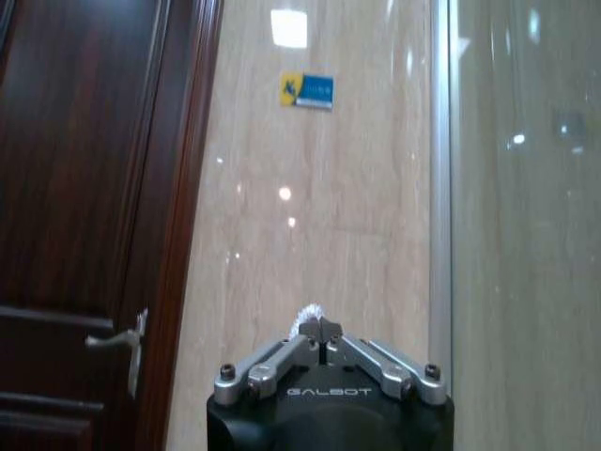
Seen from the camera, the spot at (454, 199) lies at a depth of 63.9 centimeters.
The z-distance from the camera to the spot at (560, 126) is 68.9 centimeters.
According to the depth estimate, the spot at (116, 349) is 68.9 centimeters from the camera.
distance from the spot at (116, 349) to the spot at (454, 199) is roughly 78.7 centimeters
